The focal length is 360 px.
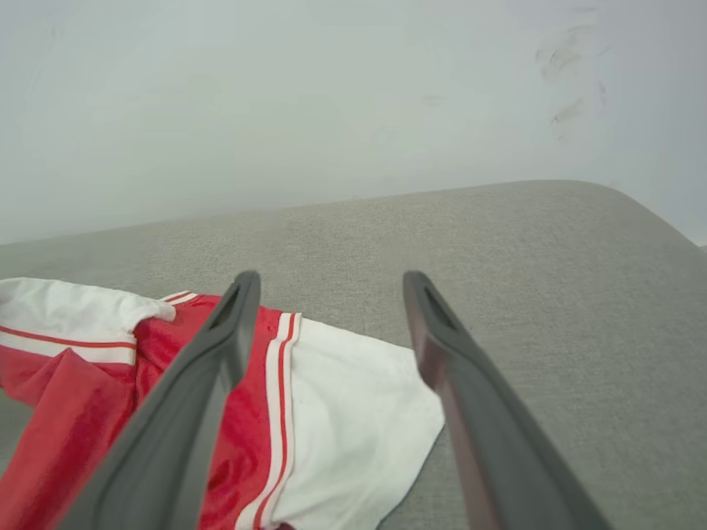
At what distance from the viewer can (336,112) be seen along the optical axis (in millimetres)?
566

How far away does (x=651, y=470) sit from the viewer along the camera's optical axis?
0.648 ft

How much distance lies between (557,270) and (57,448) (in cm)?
38.0

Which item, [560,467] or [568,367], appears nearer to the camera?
[560,467]

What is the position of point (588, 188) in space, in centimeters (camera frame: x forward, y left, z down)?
(44.9, -28.5, -9.3)

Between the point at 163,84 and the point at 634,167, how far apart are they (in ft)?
2.619

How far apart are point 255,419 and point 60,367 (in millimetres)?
131

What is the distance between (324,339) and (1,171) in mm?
751

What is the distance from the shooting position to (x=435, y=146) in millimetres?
605

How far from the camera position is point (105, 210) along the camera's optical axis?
0.652 metres

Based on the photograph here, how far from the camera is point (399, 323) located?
0.283 meters

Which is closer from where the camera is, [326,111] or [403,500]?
[403,500]

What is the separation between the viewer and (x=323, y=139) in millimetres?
590

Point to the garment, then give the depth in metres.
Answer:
(255, 411), 0.225 metres

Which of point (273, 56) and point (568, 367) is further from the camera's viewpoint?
point (273, 56)

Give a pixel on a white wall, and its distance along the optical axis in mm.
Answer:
(224, 95), 542 mm

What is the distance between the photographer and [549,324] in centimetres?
27.5

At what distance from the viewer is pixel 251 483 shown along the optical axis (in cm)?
19.6

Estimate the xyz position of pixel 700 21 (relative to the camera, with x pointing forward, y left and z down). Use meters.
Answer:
(0.507, -0.498, -0.348)
